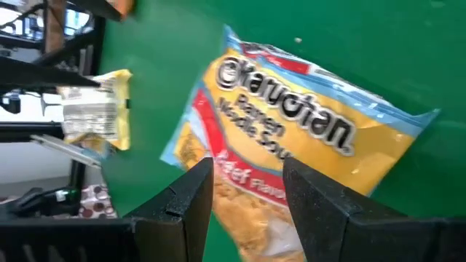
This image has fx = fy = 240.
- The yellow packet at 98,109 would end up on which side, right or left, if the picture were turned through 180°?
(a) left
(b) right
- (b) right
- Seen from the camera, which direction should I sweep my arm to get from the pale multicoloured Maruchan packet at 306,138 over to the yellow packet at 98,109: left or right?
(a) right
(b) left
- (b) left
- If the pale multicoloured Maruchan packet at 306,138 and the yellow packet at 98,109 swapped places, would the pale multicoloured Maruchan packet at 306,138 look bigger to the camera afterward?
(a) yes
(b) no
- (b) no
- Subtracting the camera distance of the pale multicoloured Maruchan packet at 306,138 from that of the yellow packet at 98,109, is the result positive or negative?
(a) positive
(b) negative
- (a) positive
